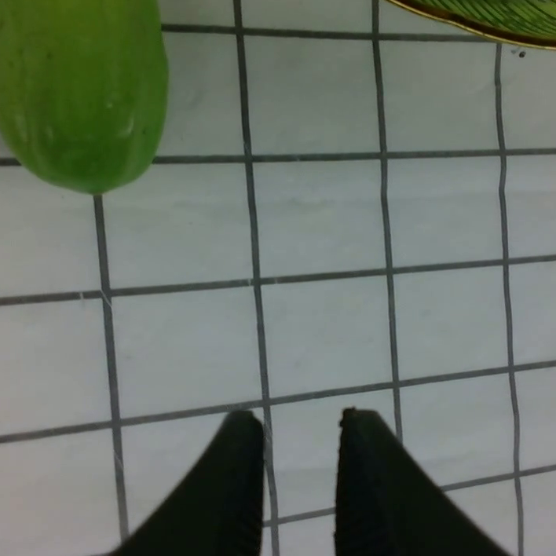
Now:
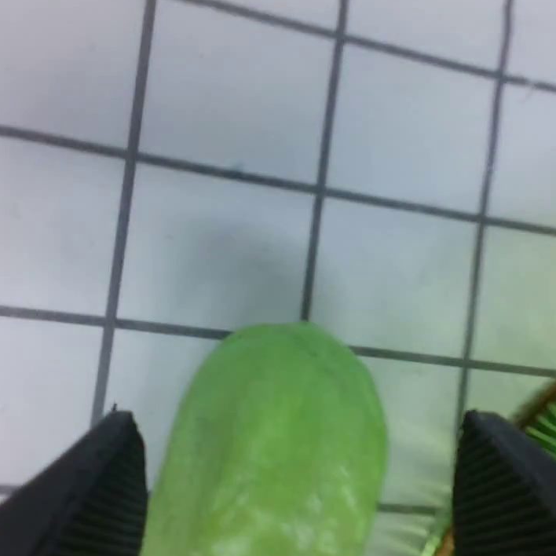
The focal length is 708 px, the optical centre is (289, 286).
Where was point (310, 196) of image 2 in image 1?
out of view
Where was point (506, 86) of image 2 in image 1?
out of view
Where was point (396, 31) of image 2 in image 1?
out of view
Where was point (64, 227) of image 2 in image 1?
out of view
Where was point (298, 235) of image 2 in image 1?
out of view
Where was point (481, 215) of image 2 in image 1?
out of view
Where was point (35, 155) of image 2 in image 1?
out of view
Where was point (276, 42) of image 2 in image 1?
out of view
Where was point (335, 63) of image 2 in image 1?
out of view
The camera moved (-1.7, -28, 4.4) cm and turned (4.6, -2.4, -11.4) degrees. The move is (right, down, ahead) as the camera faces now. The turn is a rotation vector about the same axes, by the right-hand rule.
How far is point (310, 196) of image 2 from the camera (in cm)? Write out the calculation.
In image 1: out of view, so can't triangulate
Estimated depth ≈ 18.2 cm
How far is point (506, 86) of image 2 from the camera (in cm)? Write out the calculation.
In image 1: out of view, so can't triangulate
Estimated depth ≈ 20.0 cm
